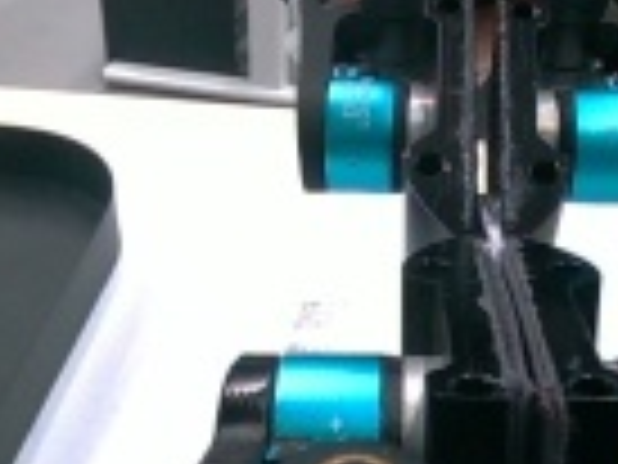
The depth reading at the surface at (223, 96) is 2.106 m.
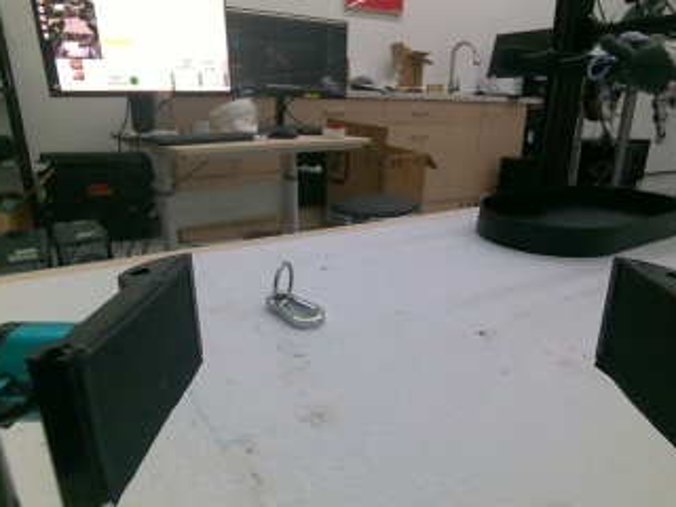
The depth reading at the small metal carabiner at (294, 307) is 0.314 m.
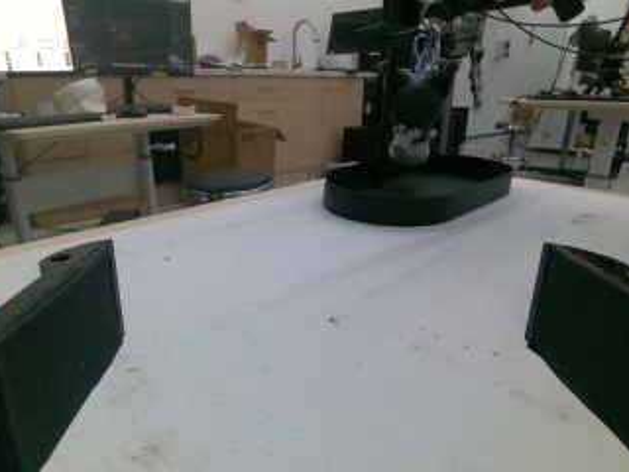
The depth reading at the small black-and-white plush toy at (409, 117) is 0.545 m.
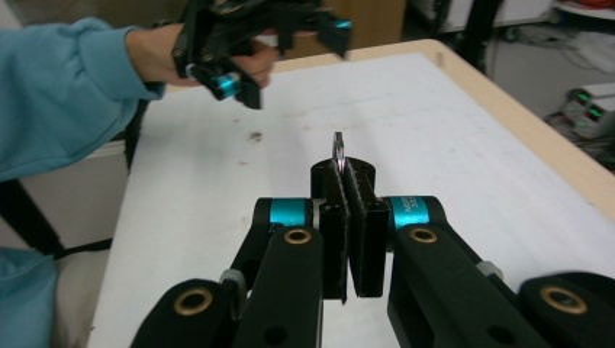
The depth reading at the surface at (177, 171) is 0.406 m.
